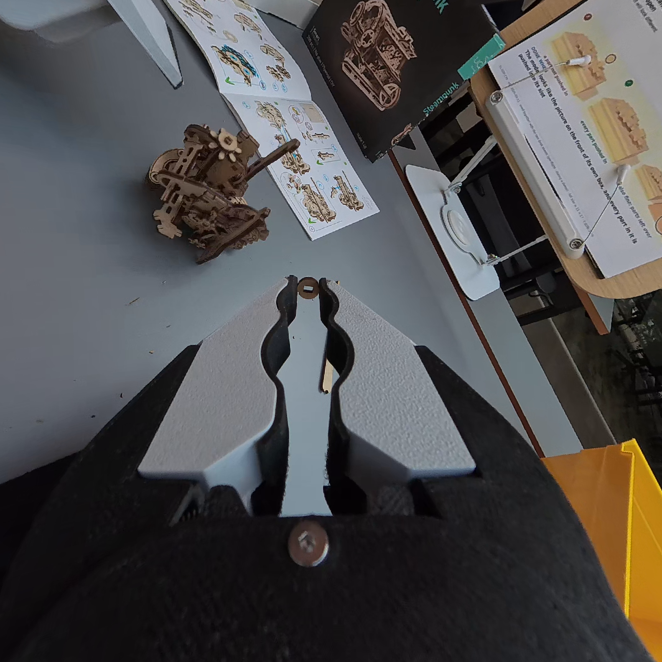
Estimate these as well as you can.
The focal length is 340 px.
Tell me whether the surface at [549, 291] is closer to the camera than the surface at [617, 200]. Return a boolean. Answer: false
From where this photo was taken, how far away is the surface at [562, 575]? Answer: 5.5 centimeters
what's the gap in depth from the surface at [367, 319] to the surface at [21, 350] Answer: 3.5 centimeters
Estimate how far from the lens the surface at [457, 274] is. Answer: 48.0 centimeters
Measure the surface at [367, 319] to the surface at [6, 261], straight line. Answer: 17.0 centimeters
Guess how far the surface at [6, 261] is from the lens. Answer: 14.7 centimeters
